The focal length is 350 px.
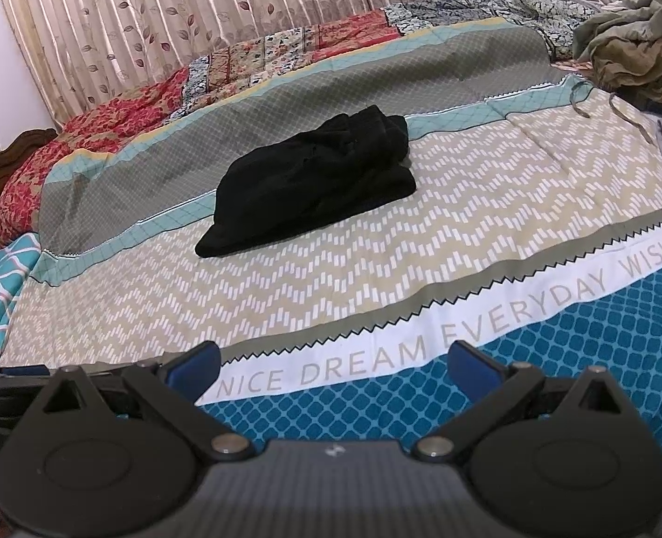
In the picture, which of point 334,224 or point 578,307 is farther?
point 334,224

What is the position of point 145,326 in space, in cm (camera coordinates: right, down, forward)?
(-20.7, 6.4, 34.7)

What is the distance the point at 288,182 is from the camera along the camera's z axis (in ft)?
1.197

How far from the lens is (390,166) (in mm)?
362

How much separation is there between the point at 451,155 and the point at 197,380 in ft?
1.170

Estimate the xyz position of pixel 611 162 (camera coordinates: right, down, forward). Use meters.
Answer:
(0.291, -0.110, 0.263)

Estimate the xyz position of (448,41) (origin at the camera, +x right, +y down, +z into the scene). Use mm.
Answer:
(213, -417, 515)

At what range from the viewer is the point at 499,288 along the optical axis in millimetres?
228

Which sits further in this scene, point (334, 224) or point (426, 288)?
point (334, 224)

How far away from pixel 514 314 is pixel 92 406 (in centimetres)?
23.1

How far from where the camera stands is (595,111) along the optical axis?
13.14 inches

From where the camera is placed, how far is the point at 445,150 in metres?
0.378

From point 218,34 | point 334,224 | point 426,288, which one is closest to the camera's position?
point 426,288

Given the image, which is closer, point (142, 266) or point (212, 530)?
point (212, 530)

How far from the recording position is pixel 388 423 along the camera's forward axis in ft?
0.620

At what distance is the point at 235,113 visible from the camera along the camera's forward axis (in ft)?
1.970

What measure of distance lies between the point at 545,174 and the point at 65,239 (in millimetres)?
859

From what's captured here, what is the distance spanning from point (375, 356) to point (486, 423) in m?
0.168

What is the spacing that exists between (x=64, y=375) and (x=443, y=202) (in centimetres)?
31.6

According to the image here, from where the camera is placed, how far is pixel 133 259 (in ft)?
1.576

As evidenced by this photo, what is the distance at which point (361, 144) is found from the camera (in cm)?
36.7

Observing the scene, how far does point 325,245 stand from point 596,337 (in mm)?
249

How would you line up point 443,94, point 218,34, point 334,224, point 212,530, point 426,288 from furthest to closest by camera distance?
1. point 218,34
2. point 443,94
3. point 334,224
4. point 426,288
5. point 212,530
